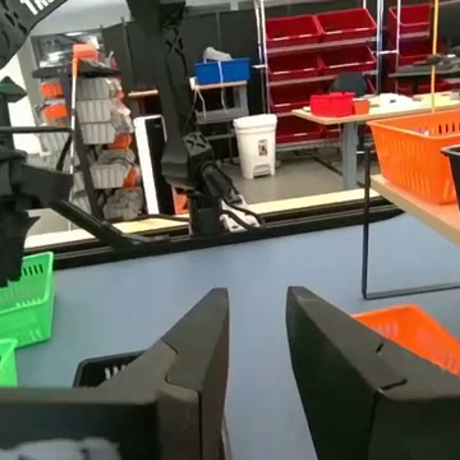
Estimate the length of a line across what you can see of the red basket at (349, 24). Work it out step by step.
Physical size: about 46.4 cm
Edges: (321, 27), (374, 22)
Size in pixels = sqrt((374 - 321)^2 + (27 - 22)^2) = 53 px
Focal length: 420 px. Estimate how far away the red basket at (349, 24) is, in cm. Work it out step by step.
Depth = focal length * physical size / size in pixels = 420 * 46.4 / 53 = 367.7 cm
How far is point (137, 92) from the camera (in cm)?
358.9
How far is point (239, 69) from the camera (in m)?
3.527
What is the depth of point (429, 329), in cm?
31.9
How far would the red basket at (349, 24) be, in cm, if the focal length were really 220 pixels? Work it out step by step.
Depth = focal length * physical size / size in pixels = 220 * 46.4 / 53 = 192.6 cm
